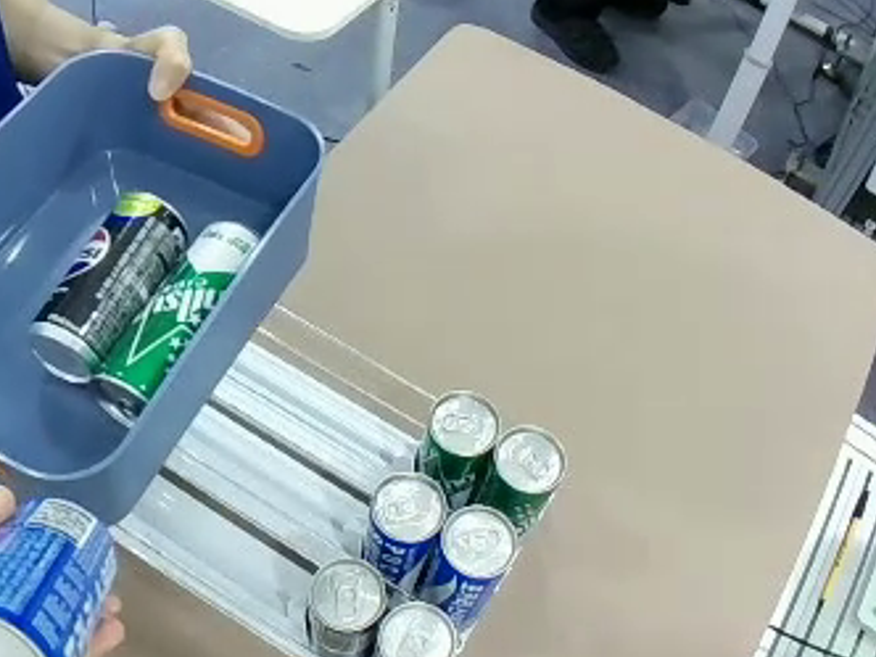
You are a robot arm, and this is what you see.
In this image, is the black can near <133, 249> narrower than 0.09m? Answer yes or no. Yes.
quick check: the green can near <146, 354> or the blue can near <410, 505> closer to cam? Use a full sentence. Of the green can near <146, 354> and the blue can near <410, 505>, nearest the camera position is the green can.
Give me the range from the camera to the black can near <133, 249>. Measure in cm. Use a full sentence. The black can near <133, 249> lies at roughly 56.8cm from the camera.
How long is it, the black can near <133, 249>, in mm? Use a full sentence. The overall length of the black can near <133, 249> works out to 128mm.
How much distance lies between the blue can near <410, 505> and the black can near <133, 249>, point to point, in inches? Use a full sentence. A straight line from the blue can near <410, 505> to the black can near <133, 249> would be 9.7in long.
